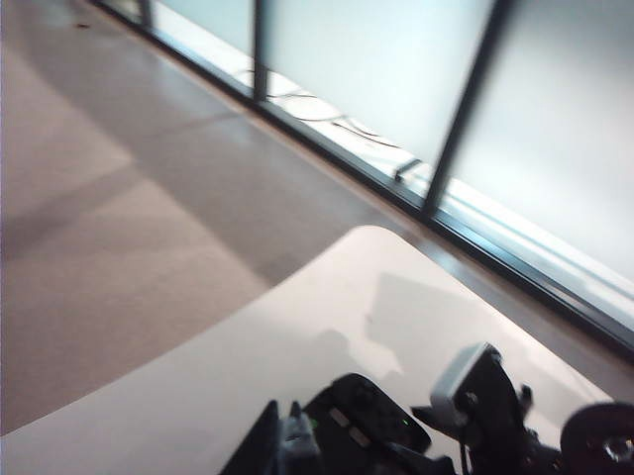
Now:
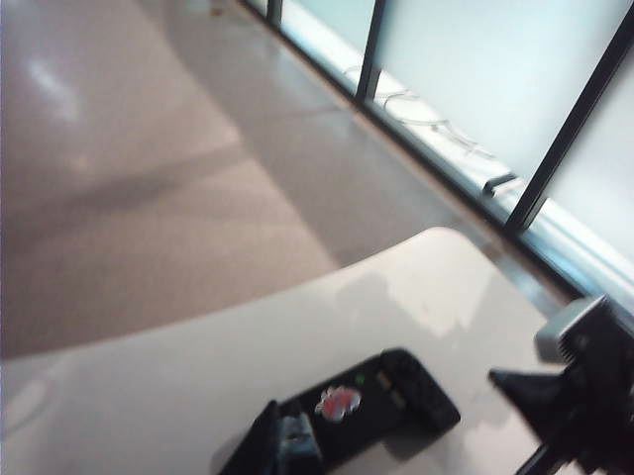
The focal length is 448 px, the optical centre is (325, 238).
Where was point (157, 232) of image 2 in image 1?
[47, 279]
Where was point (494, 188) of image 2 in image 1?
[401, 175]
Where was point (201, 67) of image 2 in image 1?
[73, 87]
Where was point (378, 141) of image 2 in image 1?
[282, 143]
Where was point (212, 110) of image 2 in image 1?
[93, 132]
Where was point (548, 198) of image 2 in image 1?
[450, 177]
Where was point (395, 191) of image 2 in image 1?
[308, 192]
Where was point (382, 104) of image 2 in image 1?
[280, 105]
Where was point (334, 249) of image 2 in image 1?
[256, 264]
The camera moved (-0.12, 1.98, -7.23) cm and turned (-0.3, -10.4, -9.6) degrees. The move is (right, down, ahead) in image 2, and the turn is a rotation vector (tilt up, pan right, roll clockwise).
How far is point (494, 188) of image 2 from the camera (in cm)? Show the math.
Match in image 1: (401, 175)
Lens distortion: small
With the camera's turn undone = (401, 175) rotated by (0.3, 10.4, 9.6) degrees = (498, 191)
Shift in x = 498 - 494 = 4 px, too small to triangulate
Estimated depth ~ 185.5 cm
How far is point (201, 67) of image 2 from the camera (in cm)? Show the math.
Match in image 1: (73, 87)
Lens distortion: small
With the camera's turn undone = (73, 87) rotated by (0.3, 10.4, 9.6) degrees = (196, 65)
Shift in x = 196 - 201 = -5 px, too small to triangulate
Estimated depth ~ 230.9 cm
